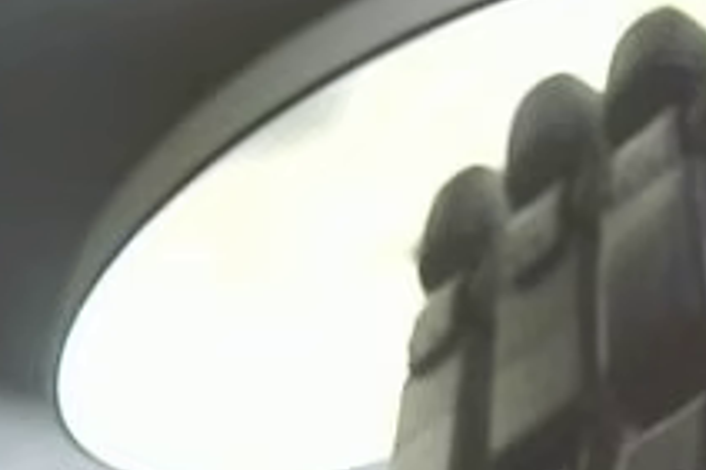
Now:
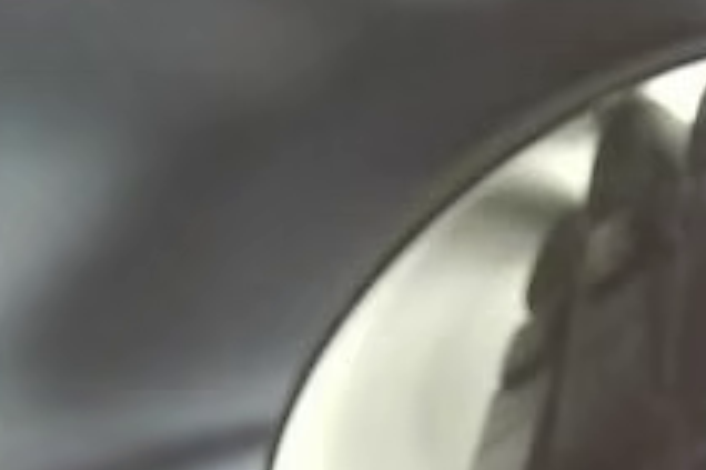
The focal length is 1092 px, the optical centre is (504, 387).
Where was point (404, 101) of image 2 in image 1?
[186, 1]
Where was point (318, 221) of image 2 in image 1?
[170, 150]
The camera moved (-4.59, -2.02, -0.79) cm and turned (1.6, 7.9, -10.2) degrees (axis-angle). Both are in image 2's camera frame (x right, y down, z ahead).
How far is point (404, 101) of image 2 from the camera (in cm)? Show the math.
Match in image 1: (186, 1)
Lens distortion: small
Without the rotation = (186, 1) rotated by (-1.6, -7.9, 10.2) degrees = (95, -48)
Shift in x = 95 − 404 = -309 px
Pixels from centre = 95 − 504 = -409 px
Depth = (focal length × move right − pixels from centre × move ahead) ÷ shift = (1092 × (-4.59) − (-409) × (-0.79)) ÷ (-309) = (-5012.28 − 323.11) ÷ (-309) = -5335.39 ÷ (-309) = 17.3 cm
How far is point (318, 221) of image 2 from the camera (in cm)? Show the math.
Match in image 1: (170, 150)
Lens distortion: small
Without the rotation = (170, 150) rotated by (-1.6, -7.9, 10.2) degrees = (49, 99)
Shift in x = 49 − 318 = -269 px
Pixels from centre = 49 − 504 = -455 px
Depth = (focal length × move right − pixels from centre × move ahead) ÷ shift = (1092 × (-4.59) − (-455) × (-0.79)) ÷ (-269) = (-5012.28 − 359.45) ÷ (-269) = -5371.73 ÷ (-269) = 20.0 cm
